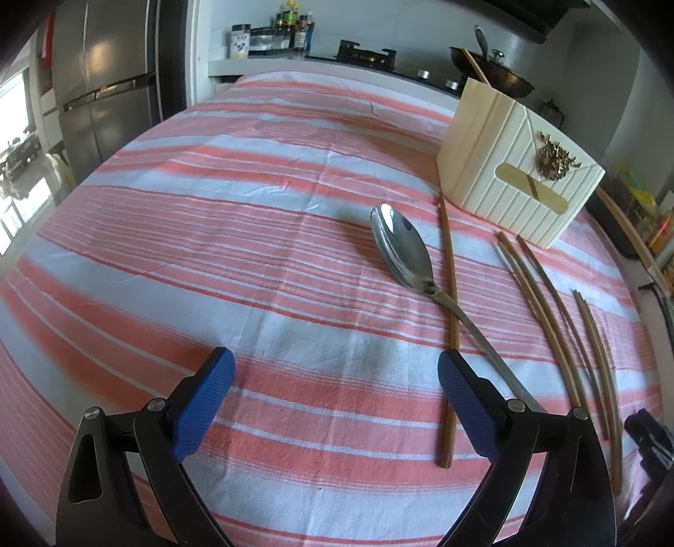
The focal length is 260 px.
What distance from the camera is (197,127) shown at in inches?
10.47

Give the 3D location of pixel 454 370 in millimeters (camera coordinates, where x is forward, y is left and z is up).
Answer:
(93, -48, -37)

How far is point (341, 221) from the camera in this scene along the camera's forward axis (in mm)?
186

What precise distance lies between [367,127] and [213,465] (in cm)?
39.0

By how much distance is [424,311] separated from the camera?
0.150 metres

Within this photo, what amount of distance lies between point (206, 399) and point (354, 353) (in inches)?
2.96

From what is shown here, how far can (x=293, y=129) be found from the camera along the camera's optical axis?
28.1 centimetres

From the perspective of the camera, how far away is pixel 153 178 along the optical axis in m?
0.190

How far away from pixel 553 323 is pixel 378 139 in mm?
286

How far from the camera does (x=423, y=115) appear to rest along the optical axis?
0.446 m

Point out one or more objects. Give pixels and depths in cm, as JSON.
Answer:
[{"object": "single chopstick", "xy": [453, 335], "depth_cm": 14.2}, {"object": "striped cloth", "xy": [201, 236], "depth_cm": 15.8}, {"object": "spoon", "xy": [405, 253], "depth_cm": 16.1}, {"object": "white holder", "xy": [497, 177], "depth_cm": 19.2}]

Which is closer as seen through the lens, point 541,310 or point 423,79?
point 541,310

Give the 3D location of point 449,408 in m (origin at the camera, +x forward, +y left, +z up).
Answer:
(0.114, -0.060, -0.068)

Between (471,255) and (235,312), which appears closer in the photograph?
(235,312)

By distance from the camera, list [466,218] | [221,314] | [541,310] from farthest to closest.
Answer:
[466,218] > [541,310] > [221,314]

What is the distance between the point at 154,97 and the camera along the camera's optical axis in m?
0.490

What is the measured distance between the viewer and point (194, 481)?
75 mm

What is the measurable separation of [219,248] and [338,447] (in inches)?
5.24
